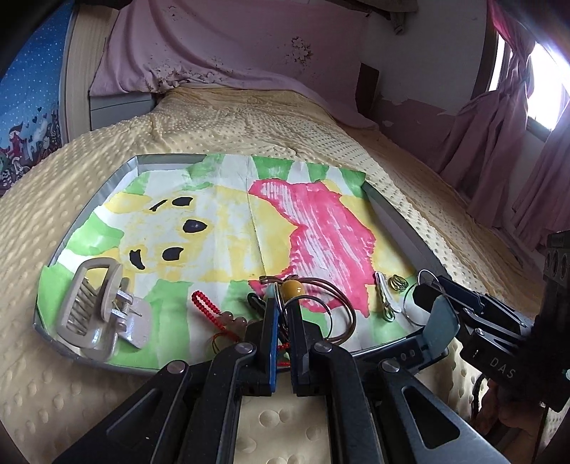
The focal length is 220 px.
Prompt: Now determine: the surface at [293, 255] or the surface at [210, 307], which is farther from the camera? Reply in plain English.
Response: Given the surface at [293, 255] and the surface at [210, 307], the farther one from the lens is the surface at [293, 255].

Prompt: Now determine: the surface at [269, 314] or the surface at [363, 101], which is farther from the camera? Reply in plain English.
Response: Given the surface at [269, 314] and the surface at [363, 101], the farther one from the lens is the surface at [363, 101].

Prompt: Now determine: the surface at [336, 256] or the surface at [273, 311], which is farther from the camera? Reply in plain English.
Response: Given the surface at [336, 256] and the surface at [273, 311], the farther one from the lens is the surface at [336, 256].

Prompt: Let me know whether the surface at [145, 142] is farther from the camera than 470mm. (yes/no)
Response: No

